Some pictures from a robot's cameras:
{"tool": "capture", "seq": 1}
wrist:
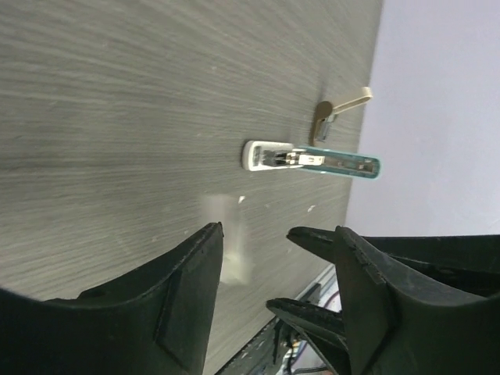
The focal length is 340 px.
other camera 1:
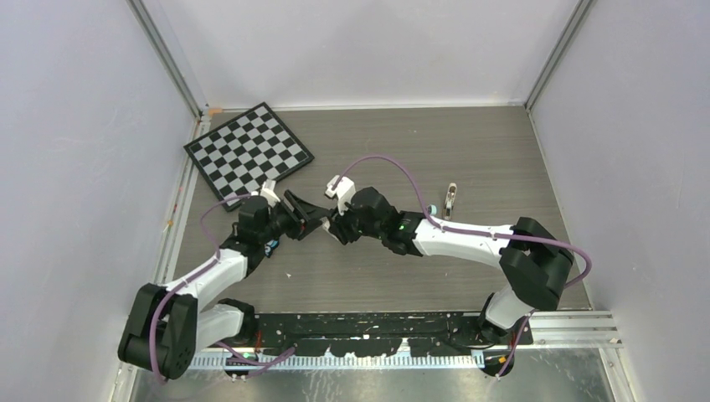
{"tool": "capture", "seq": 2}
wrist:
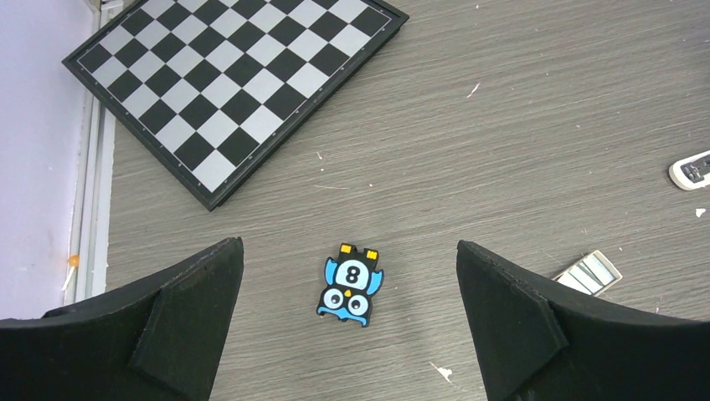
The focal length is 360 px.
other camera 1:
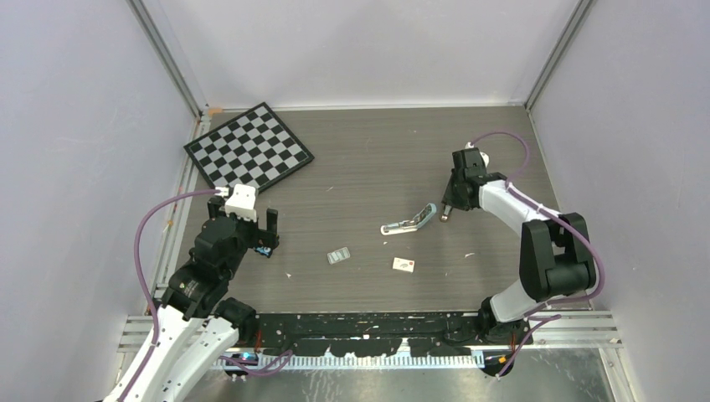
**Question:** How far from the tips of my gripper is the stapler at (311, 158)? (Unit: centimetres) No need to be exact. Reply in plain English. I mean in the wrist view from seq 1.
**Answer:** Distance is 25 centimeters.

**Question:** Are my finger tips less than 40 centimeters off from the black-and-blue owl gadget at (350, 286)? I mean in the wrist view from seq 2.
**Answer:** Yes.

